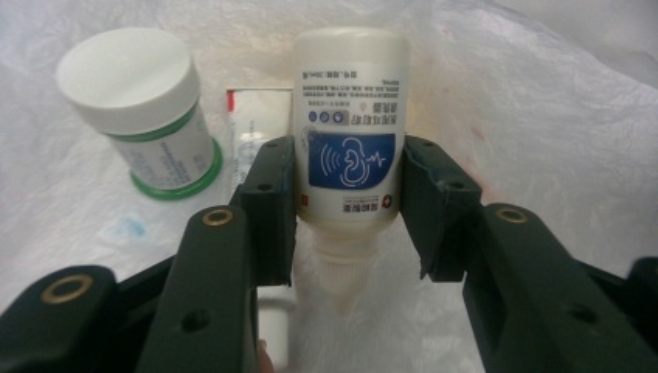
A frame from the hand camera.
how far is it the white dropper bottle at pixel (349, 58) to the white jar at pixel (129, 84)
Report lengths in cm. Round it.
roughly 7 cm

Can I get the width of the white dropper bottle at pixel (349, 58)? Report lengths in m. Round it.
0.03 m wide.

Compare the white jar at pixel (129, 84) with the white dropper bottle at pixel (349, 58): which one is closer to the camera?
The white dropper bottle, by the look of it.

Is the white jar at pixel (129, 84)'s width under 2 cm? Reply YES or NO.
NO

